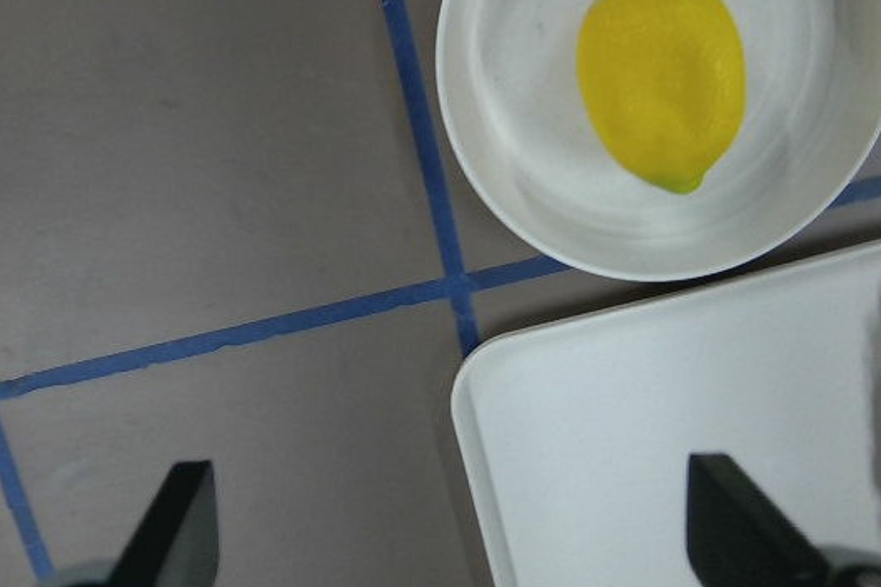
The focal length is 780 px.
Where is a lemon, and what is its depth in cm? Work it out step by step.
Position in the image: (661, 57)
Edges: (580, 34), (741, 114)
Size in pixels = sqrt((741 - 580)**2 + (114 - 34)**2) = 180 px
Physical size ~ 6.9 cm
Depth = focal length * physical size / size in pixels = 780 * 6.9 / 180 = 29.9 cm
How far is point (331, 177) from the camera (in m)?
0.360
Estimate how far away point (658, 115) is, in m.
0.296
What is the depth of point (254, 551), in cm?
40.1
